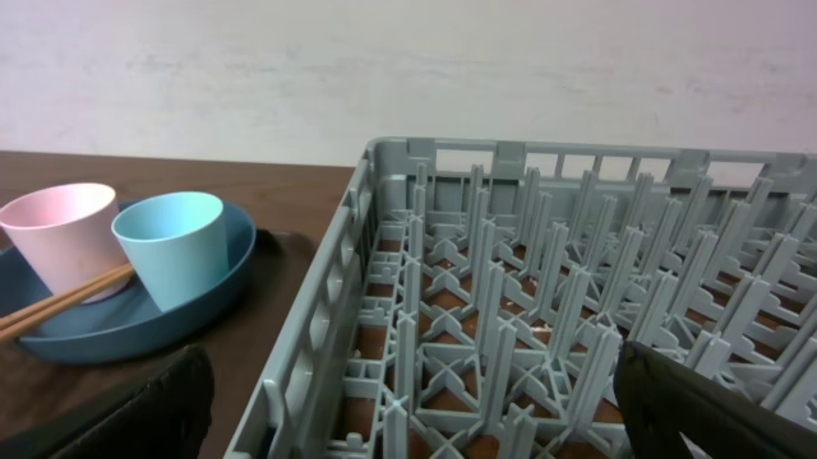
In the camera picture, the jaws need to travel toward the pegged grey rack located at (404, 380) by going down.
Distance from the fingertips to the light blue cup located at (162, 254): twenty-five centimetres.
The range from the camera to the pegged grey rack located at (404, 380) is twenty-five centimetres.
